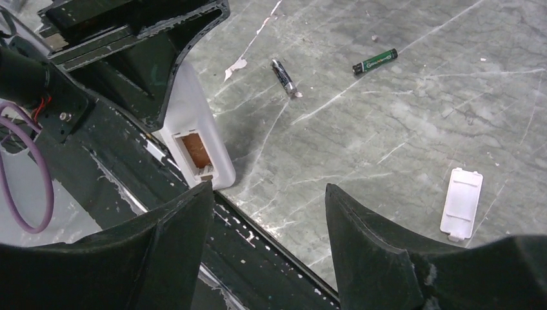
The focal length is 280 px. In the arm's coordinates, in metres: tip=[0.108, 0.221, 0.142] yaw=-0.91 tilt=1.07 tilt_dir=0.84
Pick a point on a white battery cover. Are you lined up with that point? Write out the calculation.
White battery cover: pixel (461, 203)
Where the gripper would land if it went straight down: (314, 195)
Offset right in the image ≈ 0.127 m
Offset up in the image ≈ -0.008 m
Image right, in the arm's axes = (cos(yaw), sin(yaw)) = (cos(-0.91), sin(-0.91)) = (0.614, -0.790)
Image up, in the arm's axes = (-sin(yaw), cos(yaw)) = (0.790, 0.614)
Move = offset right × image right + offset up × image up = 0.127 × (0.614, -0.790) + (-0.008) × (0.790, 0.614) = (0.072, -0.105) m
Goal = tip + move = (0.108, 0.221) + (0.072, -0.105) = (0.180, 0.116) m
Distance to move = √(0.072² + (-0.105)²) = 0.127 m
Lined up (within 0.02 m)? 0.127 ≥ 0.02, so no
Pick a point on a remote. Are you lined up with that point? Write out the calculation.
Remote: pixel (189, 106)
Where the gripper would land if it went straight down: (314, 195)
Offset right in the image ≈ -0.086 m
Offset up in the image ≈ 0.070 m
Image right, in the arm's axes = (cos(yaw), sin(yaw)) = (cos(-0.91), sin(-0.91)) = (0.614, -0.790)
Image up, in the arm's axes = (-sin(yaw), cos(yaw)) = (0.790, 0.614)
Move = offset right × image right + offset up × image up = -0.086 × (0.614, -0.790) + 0.070 × (0.790, 0.614) = (0.002, 0.111) m
Goal = tip + move = (0.108, 0.221) + (0.002, 0.111) = (0.110, 0.332) m
Distance to move = √(0.002² + 0.111²) = 0.111 m
Lined up (within 0.02 m)? 0.111 ≥ 0.02, so no
